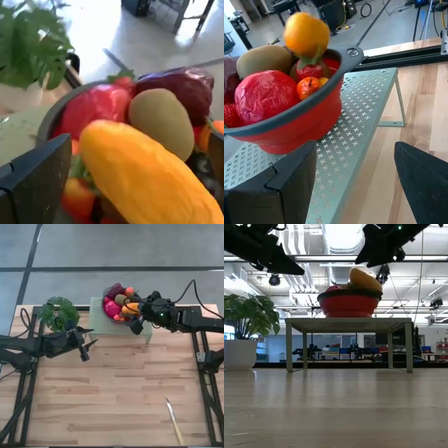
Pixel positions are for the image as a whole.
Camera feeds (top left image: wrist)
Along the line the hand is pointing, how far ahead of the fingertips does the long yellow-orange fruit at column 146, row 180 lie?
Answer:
Roughly 0.2 inches ahead of the tips.
